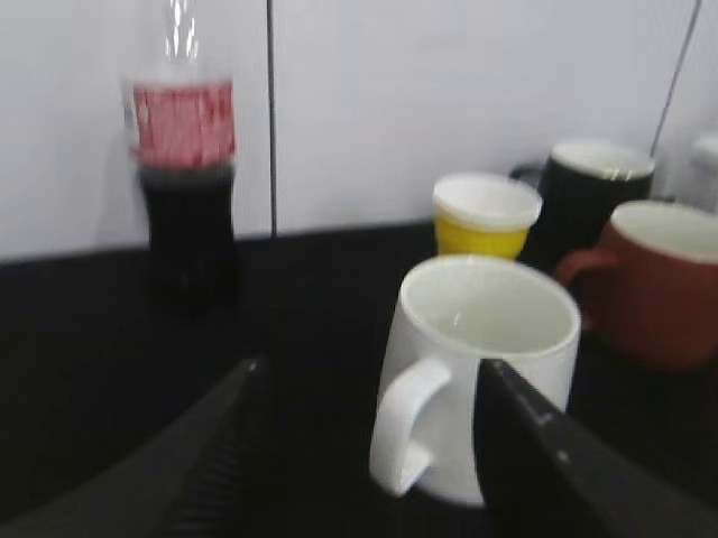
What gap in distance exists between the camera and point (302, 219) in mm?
497

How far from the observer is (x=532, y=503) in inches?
3.33

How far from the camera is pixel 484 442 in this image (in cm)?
11.0

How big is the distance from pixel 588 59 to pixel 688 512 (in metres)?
0.519

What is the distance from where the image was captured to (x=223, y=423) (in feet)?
0.291

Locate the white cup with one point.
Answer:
(458, 420)

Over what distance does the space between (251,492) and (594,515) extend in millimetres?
64

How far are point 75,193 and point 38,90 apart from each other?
0.083 m

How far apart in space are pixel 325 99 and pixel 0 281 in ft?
0.879

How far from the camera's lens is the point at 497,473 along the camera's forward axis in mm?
102

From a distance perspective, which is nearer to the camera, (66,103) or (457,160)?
(66,103)

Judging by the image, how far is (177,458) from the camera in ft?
0.257

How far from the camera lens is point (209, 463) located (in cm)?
8.0

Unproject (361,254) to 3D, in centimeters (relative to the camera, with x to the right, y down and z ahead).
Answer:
(0.2, 0.3, 42.1)

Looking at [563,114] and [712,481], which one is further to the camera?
[563,114]

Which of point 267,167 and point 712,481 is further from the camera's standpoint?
point 267,167

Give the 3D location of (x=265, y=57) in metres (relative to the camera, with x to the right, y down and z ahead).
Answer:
(-0.071, -0.147, 0.422)

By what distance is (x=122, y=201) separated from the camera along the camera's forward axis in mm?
443
